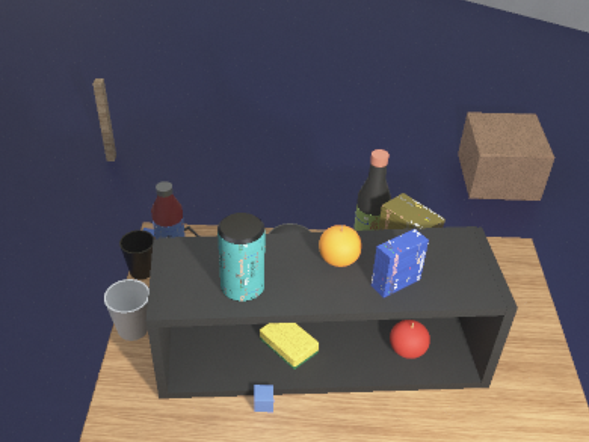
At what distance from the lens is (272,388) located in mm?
1106

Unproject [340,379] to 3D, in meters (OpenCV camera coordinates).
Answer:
(0.074, 0.258, 1.144)

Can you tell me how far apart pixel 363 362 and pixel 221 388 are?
9.44 inches

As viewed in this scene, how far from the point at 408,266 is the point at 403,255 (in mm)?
31

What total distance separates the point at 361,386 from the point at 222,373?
0.226 metres

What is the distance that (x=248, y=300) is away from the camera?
3.376 feet

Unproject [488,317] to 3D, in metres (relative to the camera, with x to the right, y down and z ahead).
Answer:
(0.298, 0.150, 1.112)

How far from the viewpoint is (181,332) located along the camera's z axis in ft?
3.951

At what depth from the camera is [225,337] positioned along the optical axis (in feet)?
3.939

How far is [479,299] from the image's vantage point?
41.31 inches

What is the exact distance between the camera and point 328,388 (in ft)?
3.713

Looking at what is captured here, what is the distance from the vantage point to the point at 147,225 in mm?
1441

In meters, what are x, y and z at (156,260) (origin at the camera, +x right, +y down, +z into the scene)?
(-0.218, 0.062, 1.087)

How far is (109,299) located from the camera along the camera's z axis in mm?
1183

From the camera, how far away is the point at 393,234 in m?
1.153

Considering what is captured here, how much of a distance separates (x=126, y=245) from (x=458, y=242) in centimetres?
60.2

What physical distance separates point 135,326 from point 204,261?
197 millimetres
